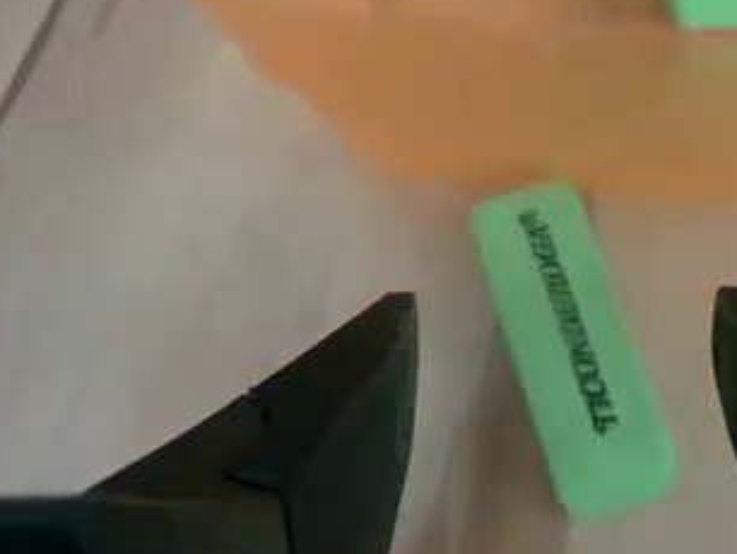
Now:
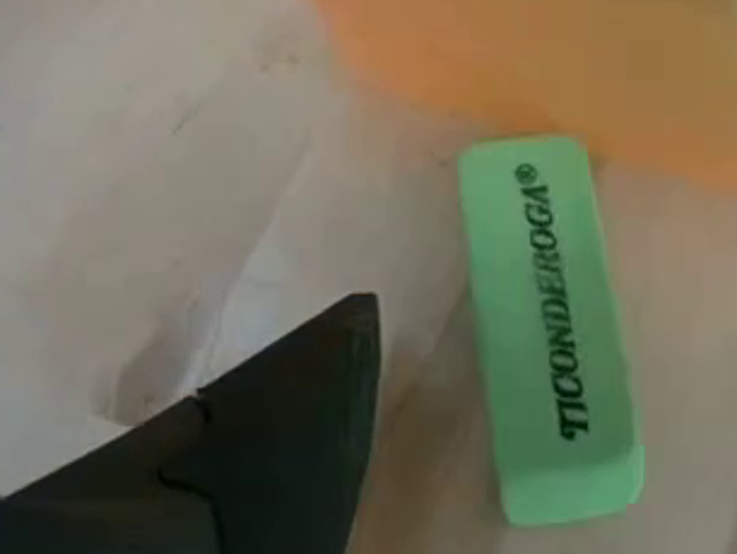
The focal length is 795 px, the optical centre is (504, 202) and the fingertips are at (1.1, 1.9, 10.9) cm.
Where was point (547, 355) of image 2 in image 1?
[571, 365]
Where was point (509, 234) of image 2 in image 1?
[522, 271]
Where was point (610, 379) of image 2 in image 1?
[629, 378]
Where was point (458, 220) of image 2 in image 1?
[478, 268]
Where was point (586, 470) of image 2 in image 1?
[624, 459]
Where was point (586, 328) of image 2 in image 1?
[600, 338]
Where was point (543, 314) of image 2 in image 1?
[562, 332]
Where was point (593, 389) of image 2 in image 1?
[615, 387]
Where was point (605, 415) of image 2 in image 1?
[630, 408]
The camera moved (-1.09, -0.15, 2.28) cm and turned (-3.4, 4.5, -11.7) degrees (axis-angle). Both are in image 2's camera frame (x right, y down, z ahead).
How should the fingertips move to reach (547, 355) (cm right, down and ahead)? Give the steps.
Match in image 1: (571, 365)
Lens distortion: small
Corrected for the turn = (571, 365) rotated by (3.4, -4.5, 11.7) degrees = (479, 320)
Shift in x = 479 - 547 = -68 px
Pixels from centre = 479 - 504 = -25 px
Depth = (focal length * move right - pixels from centre * move ahead) / shift = (795 * (-1.09) - (-25) * 2.28) / (-68) = (-866.55 - (-57)) / (-68) = -809.55 / (-68) = 11.9 cm
Right of the camera = (x - centre x) * depth / focal length = (547 - 504) * 11.9 / 795 = 0.6 cm
Down from the camera = (y - centre y) * depth / focal length = (355 - 202) * 11.9 / 795 = 2.3 cm
Offset = (right, down, depth) - fingertips = (0.6, 2.3, 11.9) - (1.1, 1.9, 10.9) = (-0.5, 0.4, 1.0) cm
Would closing now pinch that exact spot? maybe
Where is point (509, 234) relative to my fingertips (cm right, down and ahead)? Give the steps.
Match in image 1: (522, 271)
Lens distortion: small
Corrected for the turn = (522, 271) rotated by (3.4, -4.5, 11.7) degrees = (450, 220)
Shift in x = 450 - 509 = -59 px
Pixels from centre = 450 - 504 = -54 px
Depth = (focal length * move right - pixels from centre * move ahead) / shift = (795 * (-1.09) - (-54) * 2.28) / (-59) = (-866.55 - (-123.12)) / (-59) = -743.43 / (-59) = 12.6 cm
Right of the camera = (x - centre x) * depth / focal length = (509 - 504) * 12.6 / 795 = 0.1 cm
Down from the camera = (y - centre y) * depth / focal length = (234 - 202) * 12.6 / 795 = 0.5 cm
Offset = (right, down, depth) - fingertips = (0.1, 0.5, 12.6) - (1.1, 1.9, 10.9) = (-1.0, -1.4, 1.7) cm
Would closing now pinch that exact spot? no
